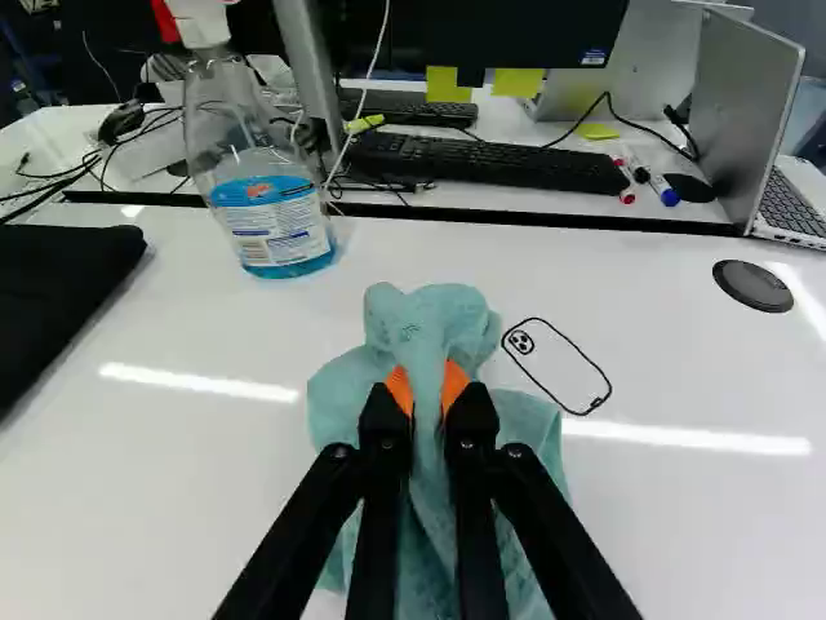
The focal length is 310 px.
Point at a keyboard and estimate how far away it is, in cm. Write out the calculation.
Pixel: (377, 154)
Edges: (347, 151), (626, 178)
Apparent span = sqrt((626 - 347)**2 + (178 - 151)**2) = 280 px
Actual span ~ 42.7 cm
Depth = focal length * actual span / apparent span = 310 * 42.7 / 280 = 47.3 cm
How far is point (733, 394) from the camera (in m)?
0.277
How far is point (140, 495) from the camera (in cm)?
21.3
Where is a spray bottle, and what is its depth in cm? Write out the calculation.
Pixel: (253, 180)
Edges: (187, 158), (269, 122)
Apparent span = sqrt((269 - 187)**2 + (158 - 122)**2) = 90 px
Actual span ~ 7.7 cm
Depth = focal length * actual span / apparent span = 310 * 7.7 / 90 = 26.5 cm
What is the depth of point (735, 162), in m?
0.417
